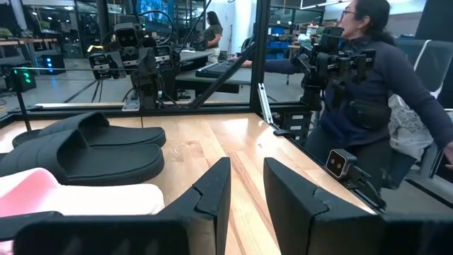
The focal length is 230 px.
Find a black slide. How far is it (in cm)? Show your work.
Pixel: (102, 134)
Edge pixels: (34, 129), (163, 129)
Span in pixels = 163 − 34 = 129 px
Real span ≈ 22.0 cm
Depth = focal length × real span / span in pixels = 230 × 22.0 / 129 = 39.2 cm
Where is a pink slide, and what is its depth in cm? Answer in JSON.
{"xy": [33, 193], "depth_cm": 23.5}
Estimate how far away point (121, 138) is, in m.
0.394
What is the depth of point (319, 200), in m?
0.066
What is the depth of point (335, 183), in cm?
42.2
